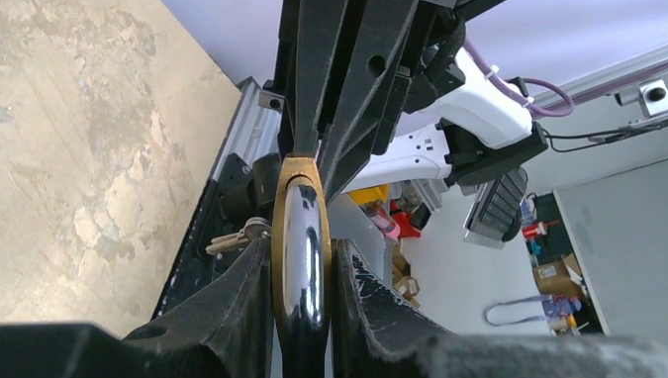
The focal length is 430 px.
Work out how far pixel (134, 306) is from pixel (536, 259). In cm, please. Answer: 288.7 centimetres
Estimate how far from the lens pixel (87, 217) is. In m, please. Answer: Close to 0.453 metres.
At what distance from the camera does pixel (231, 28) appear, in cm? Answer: It's roughly 73.7 centimetres from the lens.
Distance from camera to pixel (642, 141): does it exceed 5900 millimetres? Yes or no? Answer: No.
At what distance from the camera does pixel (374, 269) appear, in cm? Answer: Roughly 102.8 centimetres from the viewpoint.
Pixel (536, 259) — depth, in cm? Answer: 286.4 centimetres, roughly.
